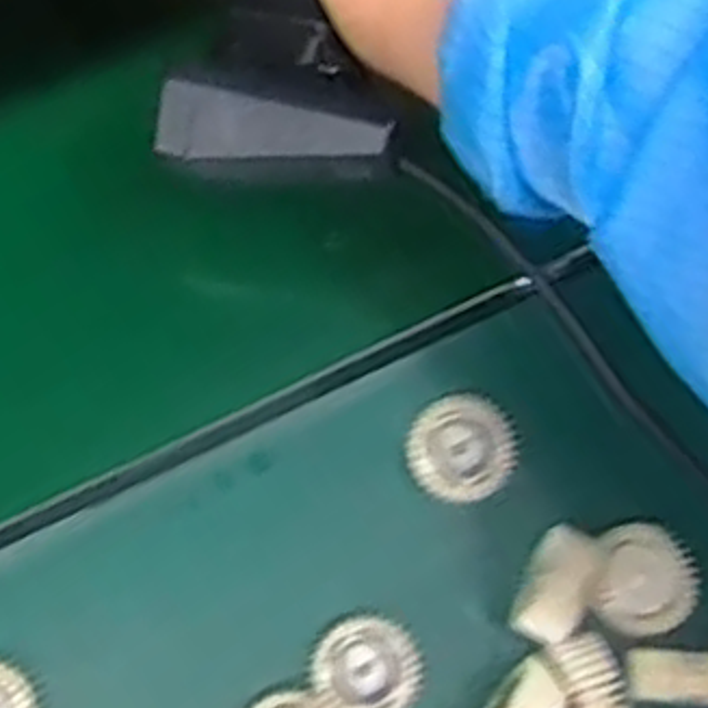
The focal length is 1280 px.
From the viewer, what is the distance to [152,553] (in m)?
0.39

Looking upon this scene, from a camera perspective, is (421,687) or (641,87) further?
(421,687)

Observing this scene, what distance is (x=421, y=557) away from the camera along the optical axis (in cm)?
39.6

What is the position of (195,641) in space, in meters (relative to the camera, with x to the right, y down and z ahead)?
(-0.047, 0.085, 0.389)

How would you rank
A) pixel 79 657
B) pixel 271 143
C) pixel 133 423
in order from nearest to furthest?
pixel 271 143, pixel 79 657, pixel 133 423

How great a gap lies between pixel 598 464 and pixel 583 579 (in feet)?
0.12

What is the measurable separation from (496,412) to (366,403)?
40 mm

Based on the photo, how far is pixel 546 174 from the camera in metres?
0.31

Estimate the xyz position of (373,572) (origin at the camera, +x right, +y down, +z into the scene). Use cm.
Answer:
(0.6, 6.5, 39.5)

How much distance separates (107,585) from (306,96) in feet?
0.52

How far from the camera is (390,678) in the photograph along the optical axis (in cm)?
38.4

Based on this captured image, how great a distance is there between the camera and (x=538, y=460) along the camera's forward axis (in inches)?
15.81

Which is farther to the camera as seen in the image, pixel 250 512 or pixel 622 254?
pixel 250 512

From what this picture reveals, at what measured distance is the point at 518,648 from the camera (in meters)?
0.39

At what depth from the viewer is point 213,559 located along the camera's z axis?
39.3 centimetres

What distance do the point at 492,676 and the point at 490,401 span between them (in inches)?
3.17

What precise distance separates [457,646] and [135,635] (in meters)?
0.10

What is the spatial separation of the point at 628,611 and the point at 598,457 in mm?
45

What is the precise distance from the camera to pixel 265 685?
0.39m

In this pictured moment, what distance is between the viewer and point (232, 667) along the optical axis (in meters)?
0.39

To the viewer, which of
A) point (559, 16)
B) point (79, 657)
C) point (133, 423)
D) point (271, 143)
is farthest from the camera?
point (133, 423)

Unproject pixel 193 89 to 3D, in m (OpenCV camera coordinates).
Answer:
(-0.044, -0.073, 0.346)

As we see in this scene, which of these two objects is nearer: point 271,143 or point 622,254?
point 622,254
